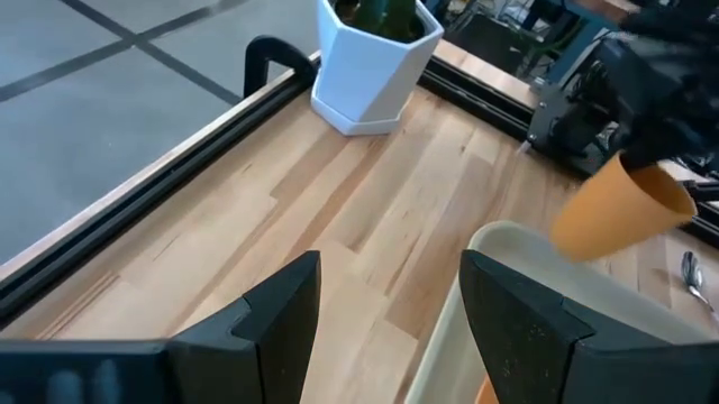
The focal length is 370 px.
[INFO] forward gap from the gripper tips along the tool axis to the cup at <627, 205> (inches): 8
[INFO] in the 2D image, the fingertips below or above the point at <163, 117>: below
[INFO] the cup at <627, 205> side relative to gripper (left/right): right
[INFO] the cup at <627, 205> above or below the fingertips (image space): above
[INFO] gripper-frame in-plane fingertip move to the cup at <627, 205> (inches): right: 9, down: 2
